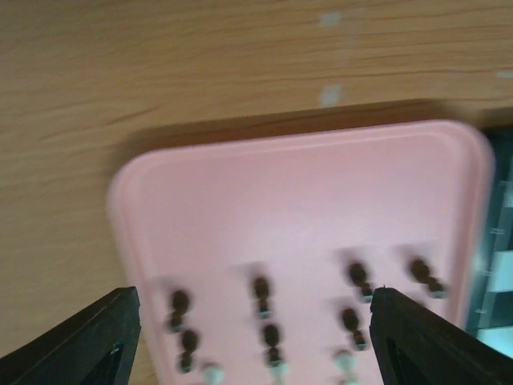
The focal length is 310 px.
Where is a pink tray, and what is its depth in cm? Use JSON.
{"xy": [285, 208], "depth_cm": 19.6}
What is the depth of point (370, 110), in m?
0.180
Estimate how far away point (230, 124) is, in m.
0.180
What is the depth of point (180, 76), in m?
0.169
